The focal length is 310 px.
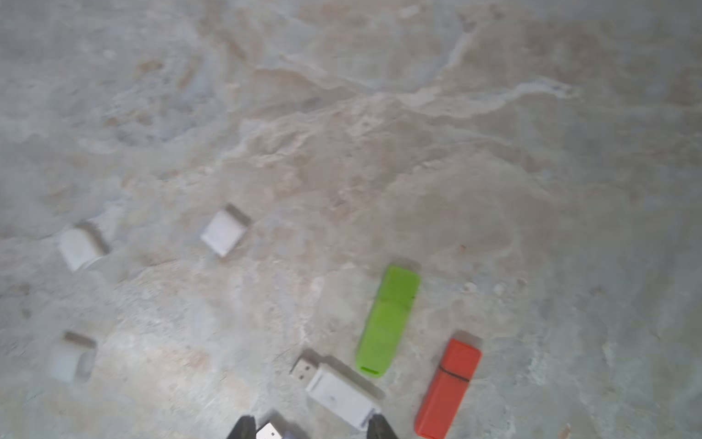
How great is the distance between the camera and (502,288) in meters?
0.188

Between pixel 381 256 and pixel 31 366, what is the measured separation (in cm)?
21.4

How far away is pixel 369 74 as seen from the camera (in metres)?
0.176

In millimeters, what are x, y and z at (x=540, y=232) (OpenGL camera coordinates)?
(105, -8, -190)

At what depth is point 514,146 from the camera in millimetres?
188

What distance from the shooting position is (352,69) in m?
0.175

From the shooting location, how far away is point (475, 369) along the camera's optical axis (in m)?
0.177

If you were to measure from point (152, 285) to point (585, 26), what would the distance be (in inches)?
10.59

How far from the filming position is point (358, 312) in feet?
0.579

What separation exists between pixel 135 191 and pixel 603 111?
0.260m

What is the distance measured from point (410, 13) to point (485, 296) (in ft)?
0.491

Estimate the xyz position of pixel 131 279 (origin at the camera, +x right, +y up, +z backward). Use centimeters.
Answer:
(-12.6, -3.2, -15.9)

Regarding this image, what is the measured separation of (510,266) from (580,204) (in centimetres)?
4.9

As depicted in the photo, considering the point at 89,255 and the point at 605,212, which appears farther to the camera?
the point at 605,212

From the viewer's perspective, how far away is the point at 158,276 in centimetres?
16.1

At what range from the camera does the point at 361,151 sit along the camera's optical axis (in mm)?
176

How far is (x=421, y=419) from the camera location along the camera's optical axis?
0.577 feet

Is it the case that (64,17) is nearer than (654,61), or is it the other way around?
(64,17)

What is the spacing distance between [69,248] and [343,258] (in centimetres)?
15.3

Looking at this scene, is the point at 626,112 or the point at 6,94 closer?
the point at 6,94

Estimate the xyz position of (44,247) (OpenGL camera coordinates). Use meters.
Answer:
(-0.174, -0.014, -0.153)
